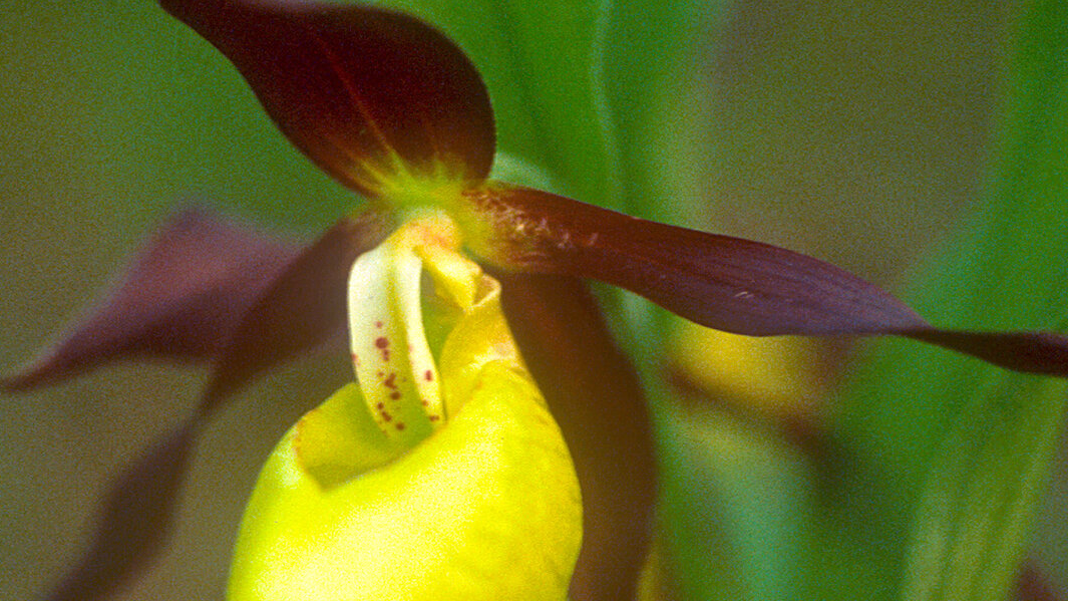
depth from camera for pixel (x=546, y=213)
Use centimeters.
approx. 10.7cm
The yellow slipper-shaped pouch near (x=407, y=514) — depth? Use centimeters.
approx. 10.0cm
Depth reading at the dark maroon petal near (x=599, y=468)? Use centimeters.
approx. 11.5cm
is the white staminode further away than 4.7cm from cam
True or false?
true
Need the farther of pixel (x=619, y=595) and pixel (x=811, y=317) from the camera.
pixel (x=619, y=595)
